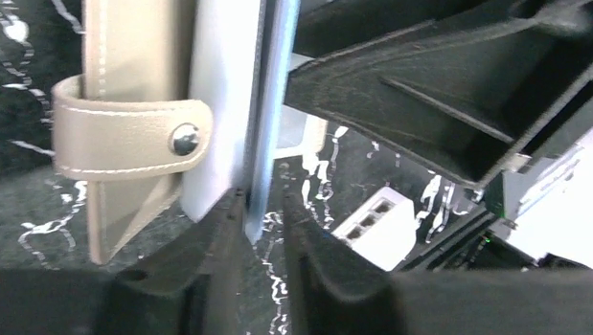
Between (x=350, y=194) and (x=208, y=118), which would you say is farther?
(x=350, y=194)

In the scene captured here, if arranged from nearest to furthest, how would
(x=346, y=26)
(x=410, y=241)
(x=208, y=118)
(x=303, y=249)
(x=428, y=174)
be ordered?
1. (x=303, y=249)
2. (x=208, y=118)
3. (x=346, y=26)
4. (x=410, y=241)
5. (x=428, y=174)

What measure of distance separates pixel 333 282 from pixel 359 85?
0.307 feet

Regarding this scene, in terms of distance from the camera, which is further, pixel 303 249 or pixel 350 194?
pixel 350 194

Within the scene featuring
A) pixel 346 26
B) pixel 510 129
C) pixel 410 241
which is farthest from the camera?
pixel 410 241

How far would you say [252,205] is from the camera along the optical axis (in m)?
0.140

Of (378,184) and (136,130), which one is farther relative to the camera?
(378,184)

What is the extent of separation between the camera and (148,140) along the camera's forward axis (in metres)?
0.111

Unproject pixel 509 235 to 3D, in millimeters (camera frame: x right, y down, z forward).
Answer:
(307, 98, 623)

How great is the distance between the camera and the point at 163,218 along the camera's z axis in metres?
0.205

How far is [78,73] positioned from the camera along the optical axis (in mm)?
147

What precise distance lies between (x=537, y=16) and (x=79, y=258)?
0.647 ft

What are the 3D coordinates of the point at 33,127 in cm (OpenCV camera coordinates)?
(-9.7, -1.5, 14.5)

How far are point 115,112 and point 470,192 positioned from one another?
43.2 cm

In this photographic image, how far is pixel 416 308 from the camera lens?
0.109 feet

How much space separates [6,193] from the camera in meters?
0.149

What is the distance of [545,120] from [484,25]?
0.038 m

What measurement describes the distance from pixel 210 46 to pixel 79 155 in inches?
1.89

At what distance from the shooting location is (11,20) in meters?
0.126

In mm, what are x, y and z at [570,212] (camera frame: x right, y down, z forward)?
(466, 77, 739)

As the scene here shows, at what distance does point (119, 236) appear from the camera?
0.135m

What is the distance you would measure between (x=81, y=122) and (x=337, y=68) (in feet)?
0.273

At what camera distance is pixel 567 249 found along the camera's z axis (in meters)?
0.771
